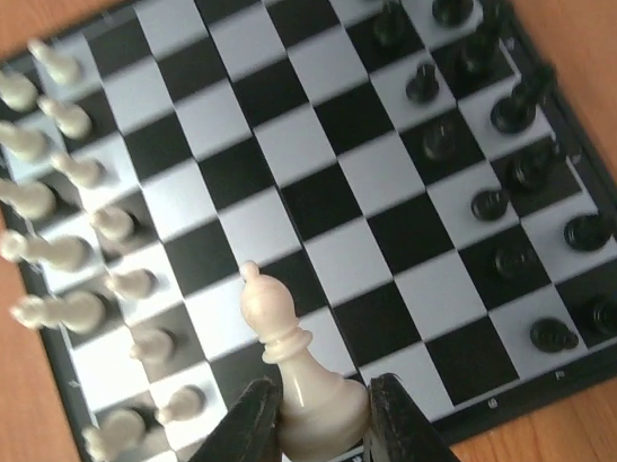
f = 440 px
Question: In the real world, how wide is the white pawn at 70,117? Tell me briefly.
Answer: Somewhere near 1.4cm.

Question: Depth reading at the white pawn at 70,117? Answer in a sentence.
Answer: The camera is 22.6cm from the white pawn at 70,117.

